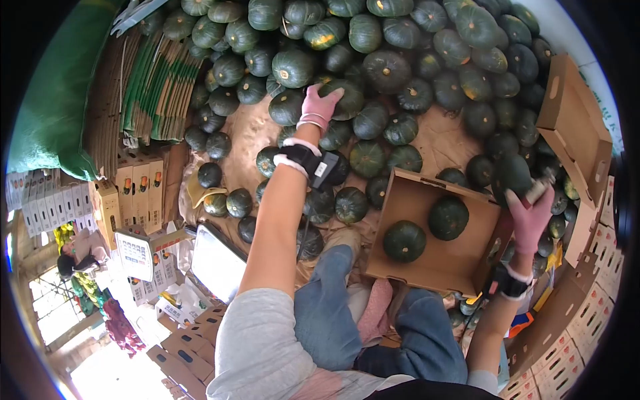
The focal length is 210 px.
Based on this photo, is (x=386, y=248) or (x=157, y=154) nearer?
(x=386, y=248)

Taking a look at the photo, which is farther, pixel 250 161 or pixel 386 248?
pixel 250 161

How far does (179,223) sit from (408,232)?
95.9cm

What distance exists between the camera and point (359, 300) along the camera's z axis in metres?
0.475

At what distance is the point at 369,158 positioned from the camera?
0.475 m

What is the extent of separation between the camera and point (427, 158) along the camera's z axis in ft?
1.546

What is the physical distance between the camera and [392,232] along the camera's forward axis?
435 mm

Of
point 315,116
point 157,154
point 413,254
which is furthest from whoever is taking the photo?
point 157,154

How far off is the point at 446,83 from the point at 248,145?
23.45 inches

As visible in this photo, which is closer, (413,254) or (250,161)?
(413,254)

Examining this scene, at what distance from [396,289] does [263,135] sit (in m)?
0.632

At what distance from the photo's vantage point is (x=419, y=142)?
0.470 metres

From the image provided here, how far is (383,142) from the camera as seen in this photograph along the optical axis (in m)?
0.481

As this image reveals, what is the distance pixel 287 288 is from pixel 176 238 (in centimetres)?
65.2

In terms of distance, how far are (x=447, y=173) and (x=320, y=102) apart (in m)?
0.352

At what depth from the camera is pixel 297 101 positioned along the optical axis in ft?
1.422

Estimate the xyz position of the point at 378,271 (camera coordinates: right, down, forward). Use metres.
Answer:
(0.152, 0.167, 0.455)

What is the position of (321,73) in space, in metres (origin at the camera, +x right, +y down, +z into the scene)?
(0.014, -0.330, 0.447)

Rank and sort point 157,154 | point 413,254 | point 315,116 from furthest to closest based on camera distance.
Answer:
1. point 157,154
2. point 413,254
3. point 315,116

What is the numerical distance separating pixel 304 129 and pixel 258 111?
0.319 meters

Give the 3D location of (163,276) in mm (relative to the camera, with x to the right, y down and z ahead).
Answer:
(-832, 401, 831)

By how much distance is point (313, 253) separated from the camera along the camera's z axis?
0.573m

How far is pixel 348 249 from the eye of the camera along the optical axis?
46.9cm
